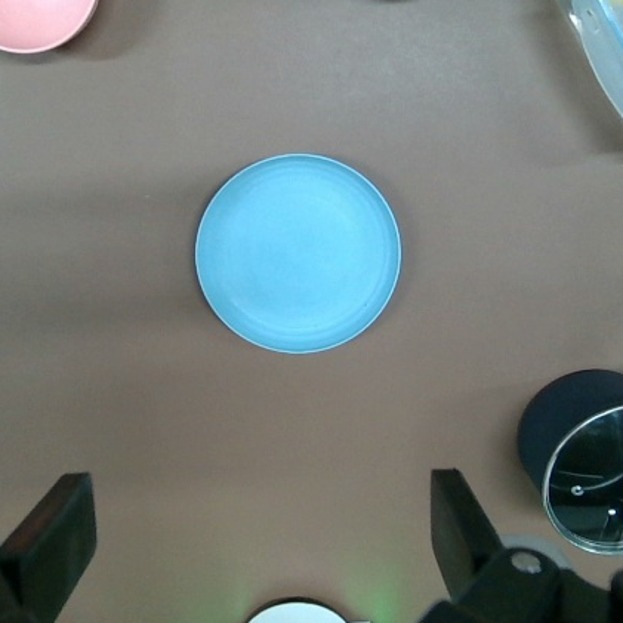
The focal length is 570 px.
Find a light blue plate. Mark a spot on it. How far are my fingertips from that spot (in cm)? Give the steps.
Where the fingertips would meet: pixel (264, 478), depth ≈ 16.4 cm
Light blue plate: pixel (296, 253), depth ≈ 58.3 cm
Forward = object depth - fingertip depth = 58.3 - 16.4 = 41.9 cm
Right of the fingertips ≈ 0.5 cm
Down from the fingertips ≈ -7.6 cm
Total distance = √(forward² + right² + down²) = √(41.9² + 0.5² + (-7.6)²) = 42.6 cm
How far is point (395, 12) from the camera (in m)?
0.529
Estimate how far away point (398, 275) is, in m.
0.590
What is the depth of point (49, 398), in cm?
61.8
